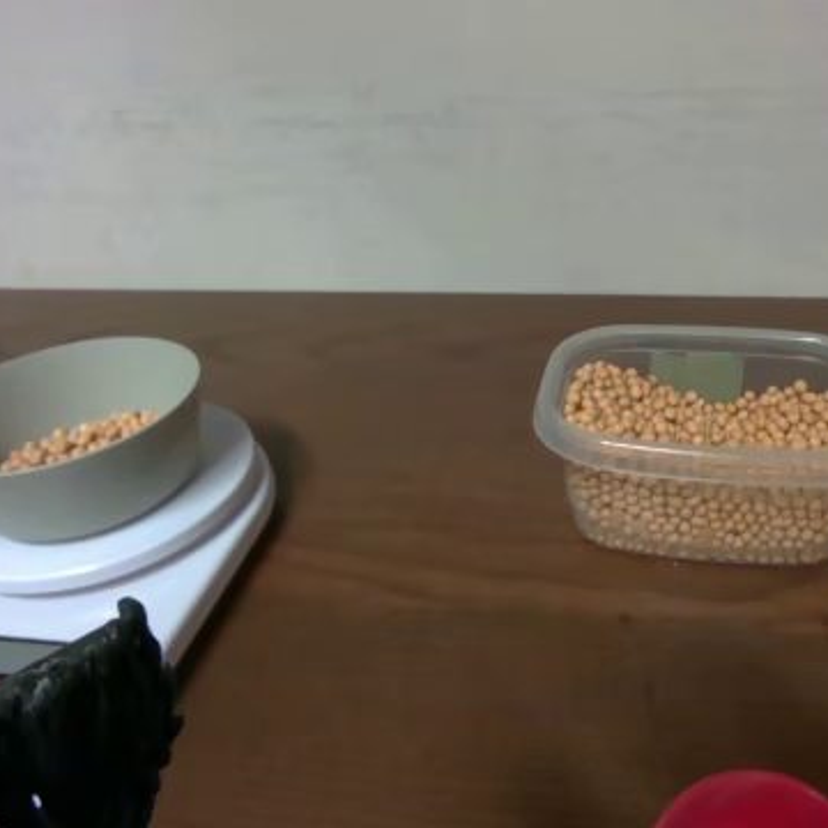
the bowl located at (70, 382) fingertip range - 37 centimeters
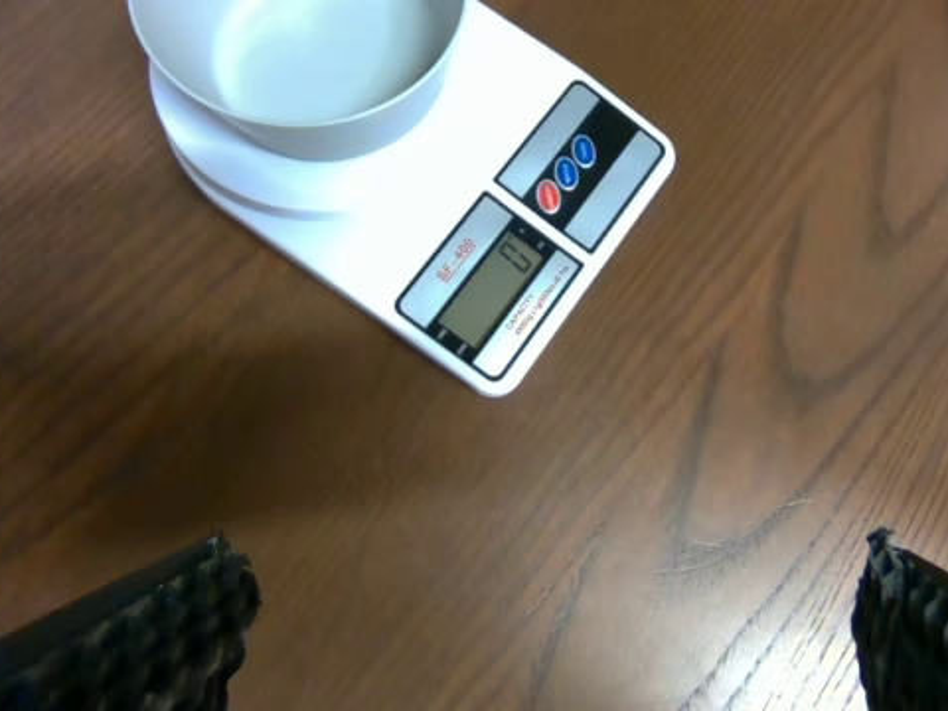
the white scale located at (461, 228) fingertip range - 21 centimeters
